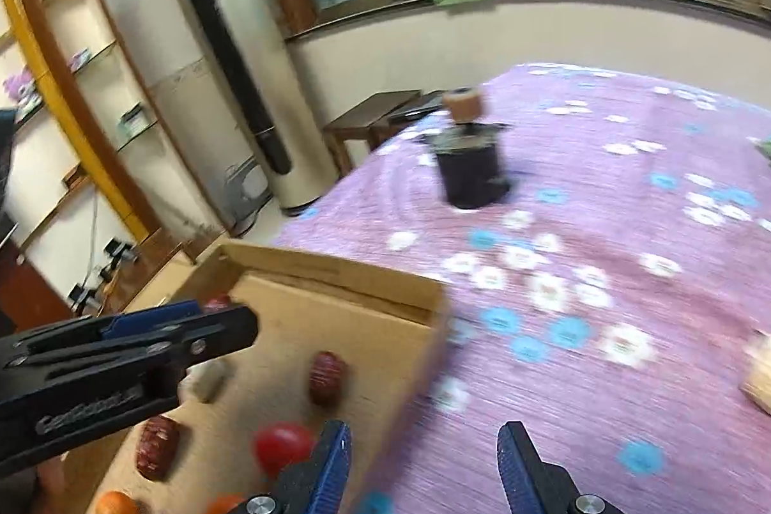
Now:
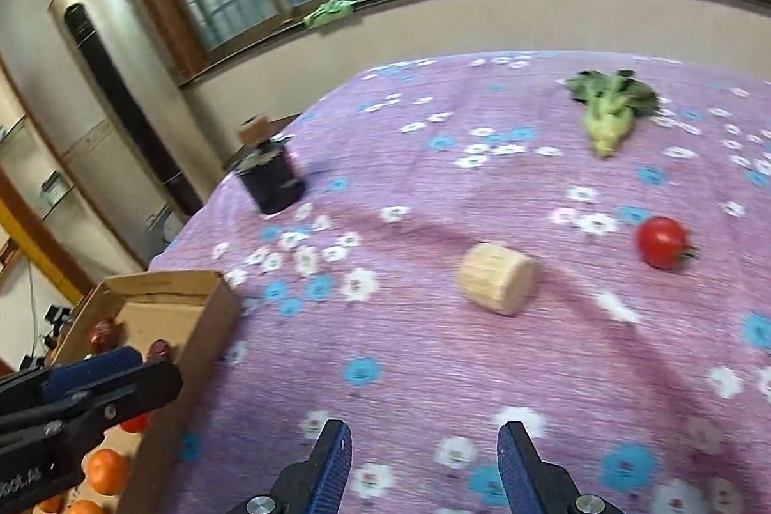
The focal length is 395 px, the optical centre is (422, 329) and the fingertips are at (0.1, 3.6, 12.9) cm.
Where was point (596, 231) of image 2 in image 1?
out of view
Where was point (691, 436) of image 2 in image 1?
out of view
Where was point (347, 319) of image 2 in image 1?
[616, 386]
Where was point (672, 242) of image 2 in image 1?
out of view
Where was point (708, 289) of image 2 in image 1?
out of view
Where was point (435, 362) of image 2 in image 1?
[716, 460]
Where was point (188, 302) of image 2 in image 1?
[362, 302]
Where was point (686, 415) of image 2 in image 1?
out of view
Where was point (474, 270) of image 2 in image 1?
out of view
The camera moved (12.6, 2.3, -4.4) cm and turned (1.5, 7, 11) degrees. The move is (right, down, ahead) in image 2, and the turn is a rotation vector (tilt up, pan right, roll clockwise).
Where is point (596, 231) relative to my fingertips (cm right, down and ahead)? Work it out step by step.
Match in image 1: out of view, so can't triangulate
Estimated depth ≈ 22.4 cm
Right of the camera ≈ 10.9 cm
Down from the camera ≈ -6.1 cm
From the fingertips = (right, down, depth) - fingertips = (10.9, -6.1, 22.4) - (0.1, 3.6, 12.9) = (10.8, -9.7, 9.5) cm
Between the fingers? no
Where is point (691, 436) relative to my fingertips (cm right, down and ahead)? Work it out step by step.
Match in image 1: out of view, so can't triangulate
Estimated depth ≈ 13.5 cm
Right of the camera ≈ 11.5 cm
Down from the camera ≈ 4.6 cm
From the fingertips = (right, down, depth) - fingertips = (11.5, 4.6, 13.5) - (0.1, 3.6, 12.9) = (11.4, 1.0, 0.6) cm
Between the fingers? no
